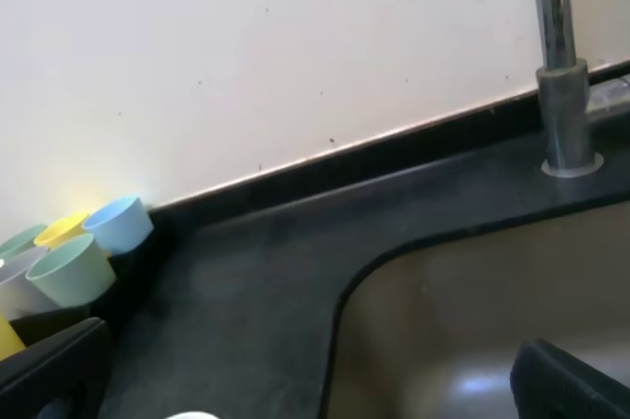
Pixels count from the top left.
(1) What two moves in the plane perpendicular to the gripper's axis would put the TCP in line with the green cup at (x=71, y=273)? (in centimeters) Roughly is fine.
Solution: Shift 25 centimeters left and 18 centimeters down.
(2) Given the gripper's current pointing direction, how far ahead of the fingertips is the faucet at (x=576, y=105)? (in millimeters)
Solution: 265 millimeters more.
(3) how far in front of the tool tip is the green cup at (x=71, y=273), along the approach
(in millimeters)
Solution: Estimated 265 millimeters.
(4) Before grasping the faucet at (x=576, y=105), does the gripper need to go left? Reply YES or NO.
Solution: NO
